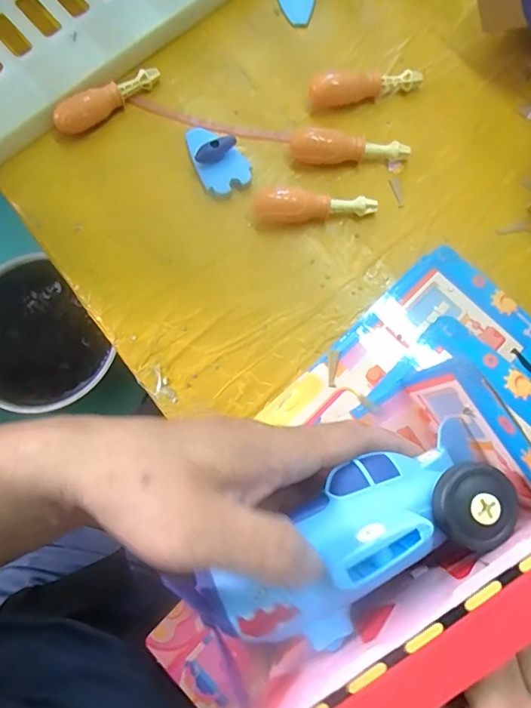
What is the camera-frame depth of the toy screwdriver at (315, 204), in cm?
36.5
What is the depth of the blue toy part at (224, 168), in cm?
38.0
